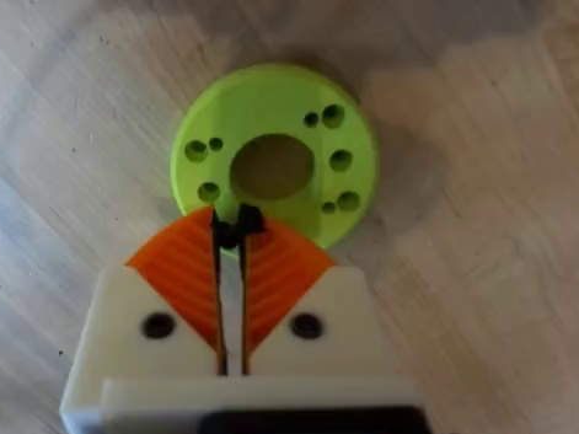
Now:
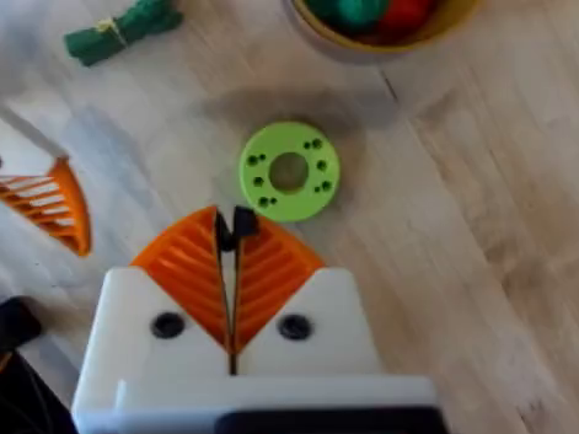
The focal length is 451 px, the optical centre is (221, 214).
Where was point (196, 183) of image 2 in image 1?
[103, 192]
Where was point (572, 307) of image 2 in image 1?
out of view
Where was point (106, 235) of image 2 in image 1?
out of view
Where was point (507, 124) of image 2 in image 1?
out of view
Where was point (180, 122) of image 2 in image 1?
[50, 74]
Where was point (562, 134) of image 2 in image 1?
out of view
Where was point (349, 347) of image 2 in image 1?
on the gripper
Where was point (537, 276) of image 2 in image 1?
out of view
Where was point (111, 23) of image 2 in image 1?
out of view
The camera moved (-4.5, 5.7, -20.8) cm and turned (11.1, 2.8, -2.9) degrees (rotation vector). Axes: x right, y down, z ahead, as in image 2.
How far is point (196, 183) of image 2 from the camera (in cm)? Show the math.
Same point in image 1: (103, 192)
Lens distortion: small
Without the rotation = (103, 192) rotated by (-11.1, -2.8, 2.9) degrees = (77, 273)
Disparity in x = 77 − 196 = -119 px
Pixels from centre = 77 − 221 = -144 px
Depth = (focal length × move right − pixels from centre × move ahead) ÷ disparity = (451 × (-4.5) − (-144) × (-20.8)) ÷ (-119) = (-2029.5 − 2995.2) ÷ (-119) = -5024.7 ÷ (-119) = 42.2 cm
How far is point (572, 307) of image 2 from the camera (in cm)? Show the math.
Same point in image 1: out of view, so can't triangulate
Depth ≈ 45.2 cm
